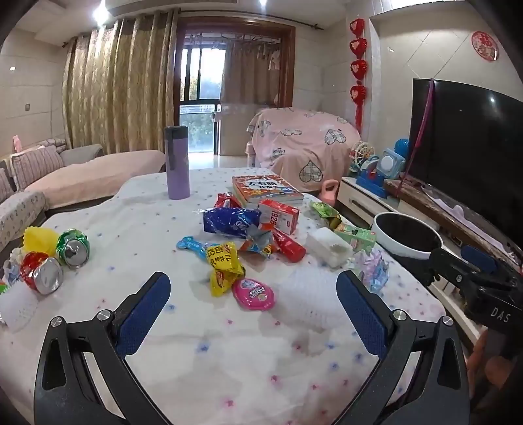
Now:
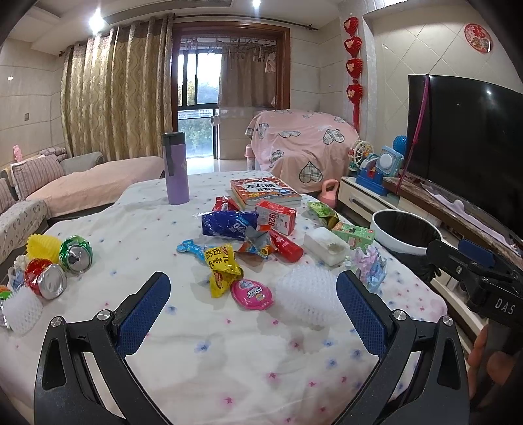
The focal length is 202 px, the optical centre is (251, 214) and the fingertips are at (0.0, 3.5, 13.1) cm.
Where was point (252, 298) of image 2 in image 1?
[254, 298]
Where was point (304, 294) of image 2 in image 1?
[307, 295]
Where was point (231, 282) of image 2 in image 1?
[233, 281]
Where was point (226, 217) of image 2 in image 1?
[228, 214]
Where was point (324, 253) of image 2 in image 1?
[327, 254]
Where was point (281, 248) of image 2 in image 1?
[283, 248]
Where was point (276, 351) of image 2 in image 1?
[278, 353]
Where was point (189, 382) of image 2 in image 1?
[189, 383]
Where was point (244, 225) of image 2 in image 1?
[246, 223]
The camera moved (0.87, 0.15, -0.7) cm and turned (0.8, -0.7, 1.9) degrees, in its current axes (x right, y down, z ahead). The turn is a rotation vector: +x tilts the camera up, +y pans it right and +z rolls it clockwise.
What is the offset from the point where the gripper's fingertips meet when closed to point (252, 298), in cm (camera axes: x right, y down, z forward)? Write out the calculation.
Match in image 1: (254, 298)
Lens distortion: small
Corrected for the turn = (254, 298) rotated by (-0.8, 0.7, -1.9) degrees = (259, 301)
Parallax in x = 259 - 252 = 7 px, too small to triangulate
Depth by eye ≈ 24.0 cm
Right of the camera ≈ 0.1 cm
Down from the camera ≈ 10.6 cm
From the fingertips = (right, down, depth) - fingertips = (0.1, 10.6, 24.0) - (0.0, 3.5, 13.1) = (0.1, 7.1, 10.9) cm
Between the fingers? no
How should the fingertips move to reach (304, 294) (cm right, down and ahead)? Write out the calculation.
Match in image 1: (307, 295)
Lens distortion: small
Corrected for the turn = (307, 295) rotated by (-0.8, 0.7, -1.9) degrees = (313, 297)
Parallax in x = 313 - 304 = 9 px, too small to triangulate
Depth by eye ≈ 24.4 cm
Right of the camera ≈ 7.0 cm
Down from the camera ≈ 10.4 cm
From the fingertips = (right, down, depth) - fingertips = (7.0, 10.4, 24.4) - (0.0, 3.5, 13.1) = (7.0, 6.9, 11.3) cm
Between the fingers? no
